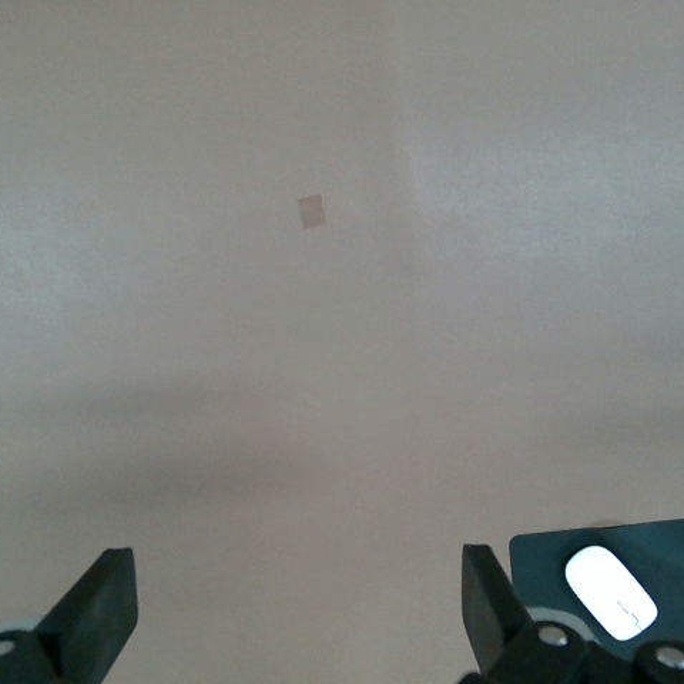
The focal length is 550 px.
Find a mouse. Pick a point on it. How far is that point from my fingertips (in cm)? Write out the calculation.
Where the fingertips would meet: pixel (301, 557), depth: about 16.4 cm
Mouse: pixel (599, 580), depth: about 56.7 cm
Forward = object depth - fingertip depth = 56.7 - 16.4 = 40.3 cm
Right of the fingertips: about 28.2 cm
Down from the fingertips: about 17.9 cm
Total distance = sqrt(forward^2 + right^2 + down^2) = sqrt(40.3^2 + 28.2^2 + 17.9^2) = 52.3 cm
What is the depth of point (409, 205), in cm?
54.4
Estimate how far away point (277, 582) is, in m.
0.590
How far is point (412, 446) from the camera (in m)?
0.572
